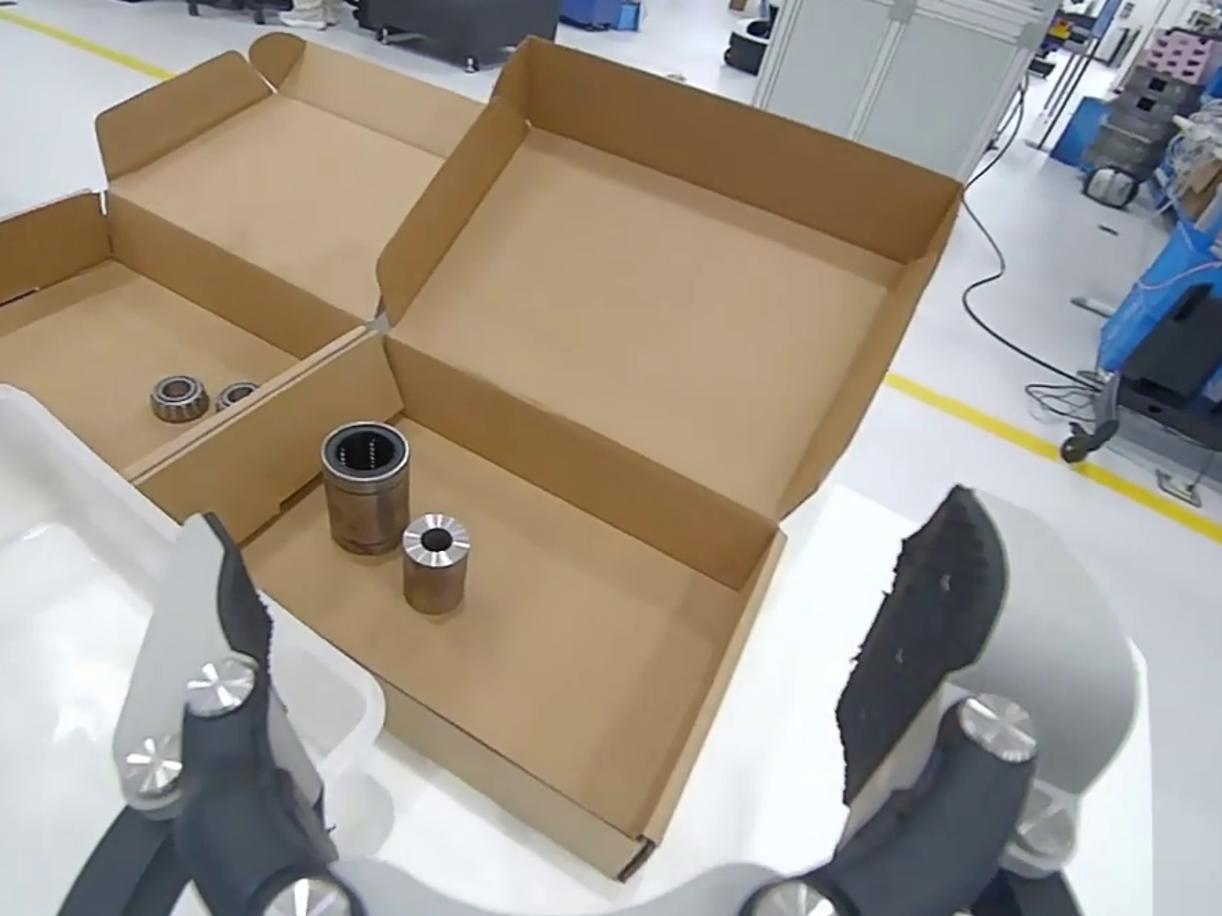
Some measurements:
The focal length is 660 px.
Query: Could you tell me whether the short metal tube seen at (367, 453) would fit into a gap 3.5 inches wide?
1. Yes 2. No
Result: 1
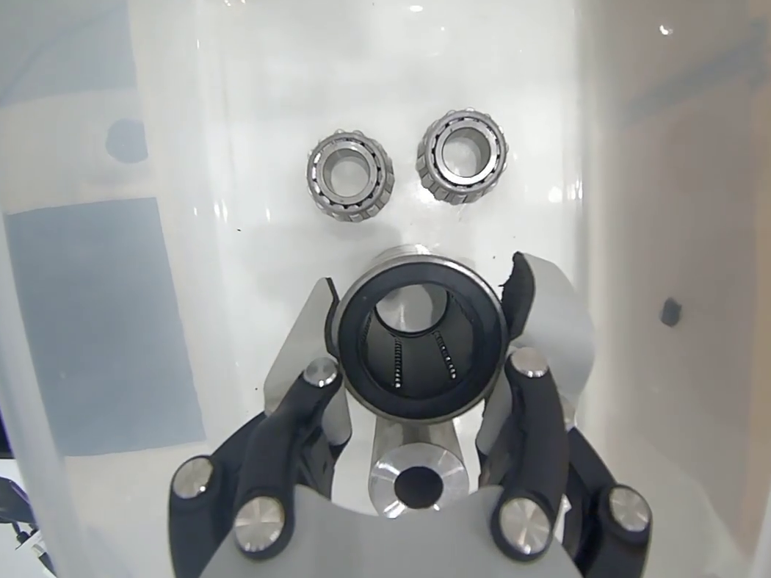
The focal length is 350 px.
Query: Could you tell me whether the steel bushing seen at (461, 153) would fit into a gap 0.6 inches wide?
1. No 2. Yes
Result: 1
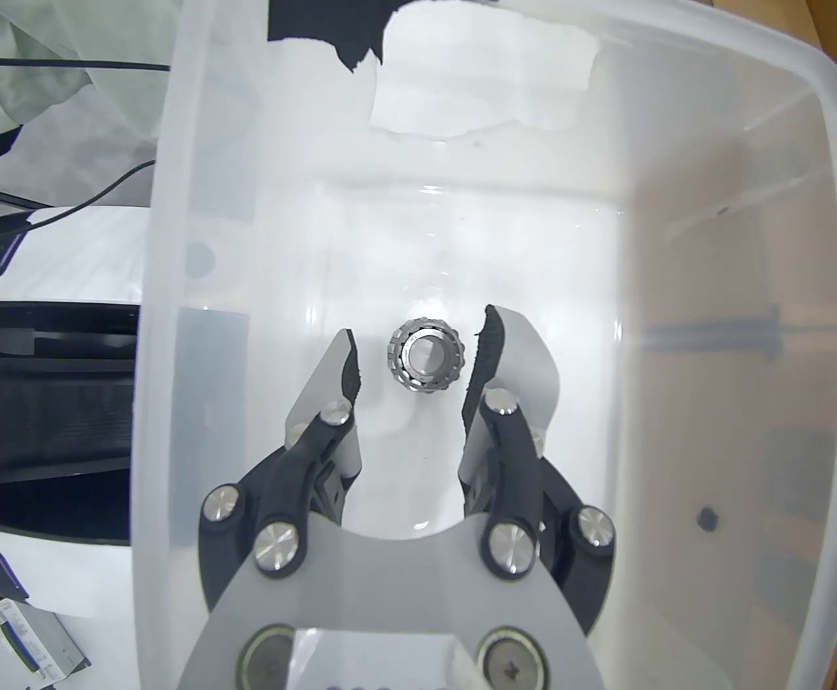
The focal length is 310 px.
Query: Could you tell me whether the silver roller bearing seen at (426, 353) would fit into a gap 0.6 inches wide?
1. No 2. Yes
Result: 1
